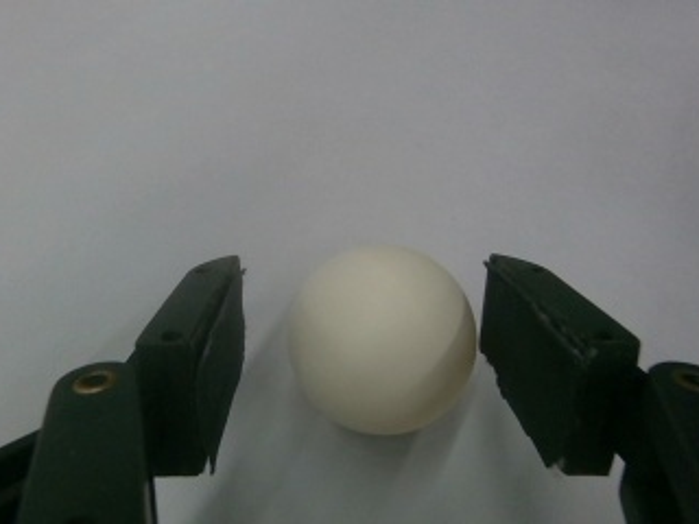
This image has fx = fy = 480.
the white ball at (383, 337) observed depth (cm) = 8.7
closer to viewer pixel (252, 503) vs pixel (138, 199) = pixel (252, 503)
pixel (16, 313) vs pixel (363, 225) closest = pixel (16, 313)
